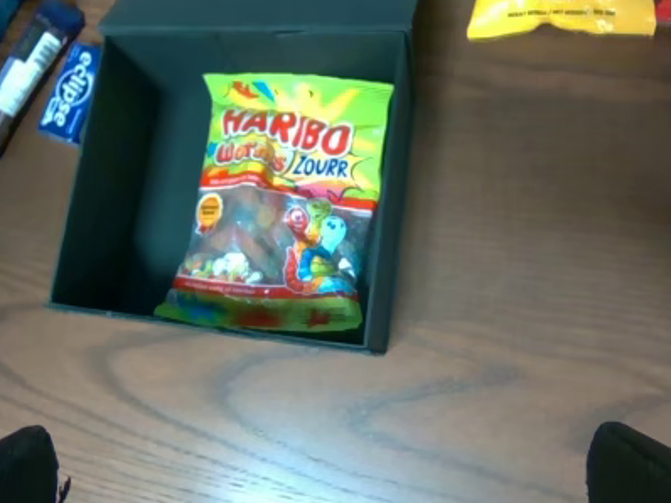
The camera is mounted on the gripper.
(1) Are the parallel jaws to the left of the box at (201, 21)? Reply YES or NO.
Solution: NO.
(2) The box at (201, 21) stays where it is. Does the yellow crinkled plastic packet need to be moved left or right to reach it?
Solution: Left.
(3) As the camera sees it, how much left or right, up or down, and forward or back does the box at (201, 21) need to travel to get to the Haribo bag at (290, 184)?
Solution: 0.054 m right, 0.096 m down and 0.037 m forward.
